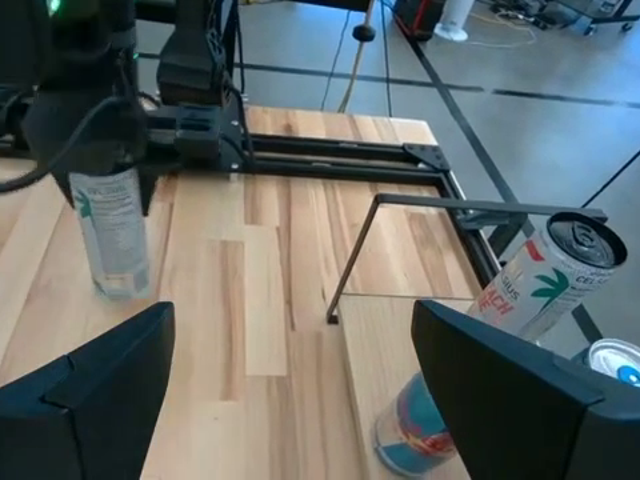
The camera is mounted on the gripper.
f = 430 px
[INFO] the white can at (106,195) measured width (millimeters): 50
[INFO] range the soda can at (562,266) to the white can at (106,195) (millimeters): 338
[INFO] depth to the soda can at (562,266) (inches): 11.9
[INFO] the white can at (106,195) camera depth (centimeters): 33.5
